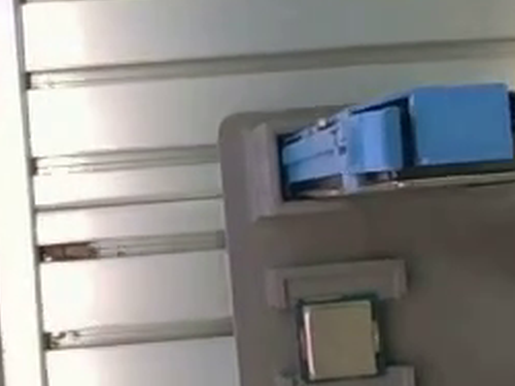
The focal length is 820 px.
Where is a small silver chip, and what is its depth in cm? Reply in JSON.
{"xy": [340, 331], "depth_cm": 35.6}
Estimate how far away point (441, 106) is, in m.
0.219
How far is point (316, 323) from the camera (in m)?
0.355
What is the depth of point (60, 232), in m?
0.377
